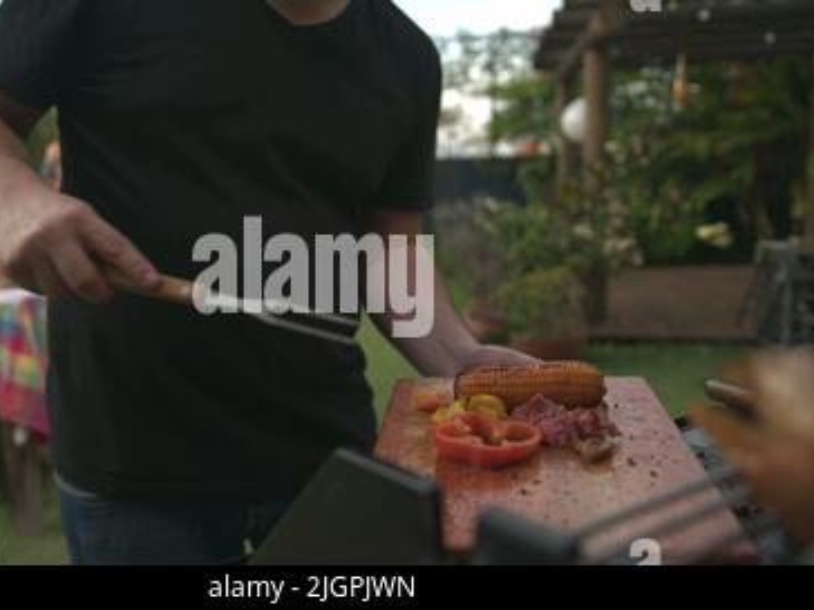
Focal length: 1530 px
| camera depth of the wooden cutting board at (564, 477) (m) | 1.67 |
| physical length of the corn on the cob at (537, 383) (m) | 0.19 |
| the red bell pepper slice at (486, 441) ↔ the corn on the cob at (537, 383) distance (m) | 0.21 |
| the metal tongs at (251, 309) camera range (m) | 1.45 |
